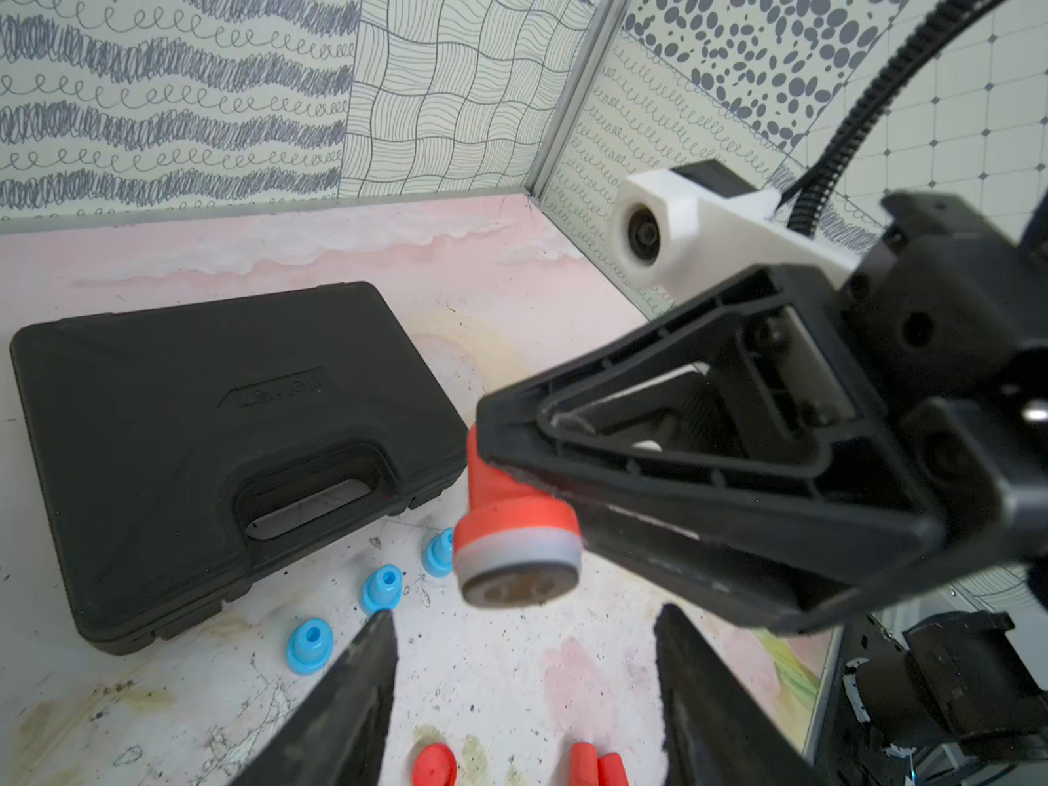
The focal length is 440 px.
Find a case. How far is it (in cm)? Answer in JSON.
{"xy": [213, 436], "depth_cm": 26.4}
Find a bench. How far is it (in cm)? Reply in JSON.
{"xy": [521, 680], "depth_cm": 31.5}
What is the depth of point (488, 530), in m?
0.084
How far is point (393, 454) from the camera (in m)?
0.308
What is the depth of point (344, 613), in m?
0.294
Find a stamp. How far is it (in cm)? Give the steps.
Position in the image: (505, 502)
Endpoints: (466, 514), (580, 531)
Size in pixels = √((580 - 466)² + (531 - 514)²) = 115 px
Actual size ≈ 2.3 cm
Depth = focal length × actual size / size in pixels = 440 × 2.3 / 115 = 8.8 cm
